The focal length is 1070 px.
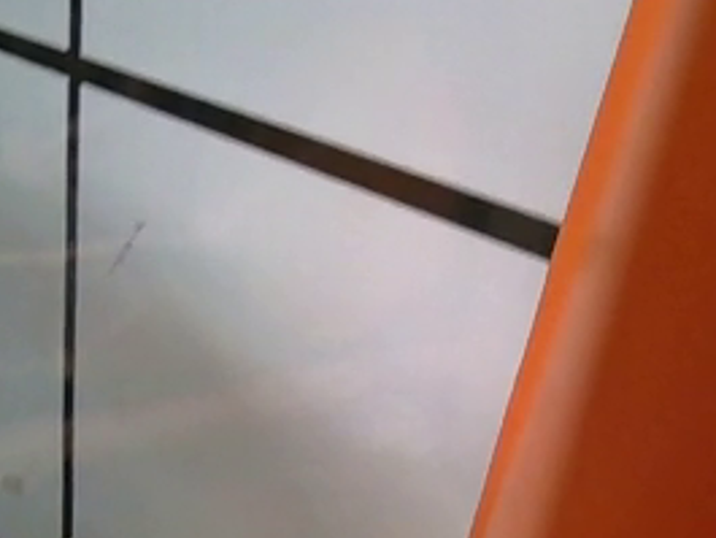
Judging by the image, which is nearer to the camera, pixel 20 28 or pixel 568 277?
pixel 568 277

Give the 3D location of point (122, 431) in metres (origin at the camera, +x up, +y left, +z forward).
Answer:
(-0.026, 0.038, 0.172)

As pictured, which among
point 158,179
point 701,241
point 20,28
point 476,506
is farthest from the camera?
point 20,28

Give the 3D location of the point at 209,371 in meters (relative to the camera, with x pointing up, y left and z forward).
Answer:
(-0.015, 0.021, 0.151)

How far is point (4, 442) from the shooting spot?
20.8 cm

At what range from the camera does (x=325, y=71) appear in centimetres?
12.6

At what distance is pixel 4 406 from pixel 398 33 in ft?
0.41

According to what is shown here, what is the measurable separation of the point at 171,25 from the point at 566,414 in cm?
8.0

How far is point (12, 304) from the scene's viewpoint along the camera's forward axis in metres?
0.20

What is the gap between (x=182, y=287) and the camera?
154 mm

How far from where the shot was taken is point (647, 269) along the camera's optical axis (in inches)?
3.62

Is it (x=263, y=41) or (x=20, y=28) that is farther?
(x=20, y=28)

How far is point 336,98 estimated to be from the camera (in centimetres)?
12.6

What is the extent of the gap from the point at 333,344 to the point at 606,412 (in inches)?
1.70

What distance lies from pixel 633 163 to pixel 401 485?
0.05 meters

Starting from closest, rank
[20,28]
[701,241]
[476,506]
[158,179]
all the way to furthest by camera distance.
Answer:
[701,241], [476,506], [158,179], [20,28]

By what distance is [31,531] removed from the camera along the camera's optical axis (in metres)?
0.20

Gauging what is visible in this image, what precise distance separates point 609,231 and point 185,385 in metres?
0.08

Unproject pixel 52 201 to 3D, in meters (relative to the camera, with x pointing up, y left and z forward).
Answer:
(0.010, 0.050, 0.180)

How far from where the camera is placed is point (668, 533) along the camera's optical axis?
93 mm

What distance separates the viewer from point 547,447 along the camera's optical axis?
10.2 centimetres

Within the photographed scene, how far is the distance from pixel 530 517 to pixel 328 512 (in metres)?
0.04

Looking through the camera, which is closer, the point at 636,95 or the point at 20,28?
the point at 636,95
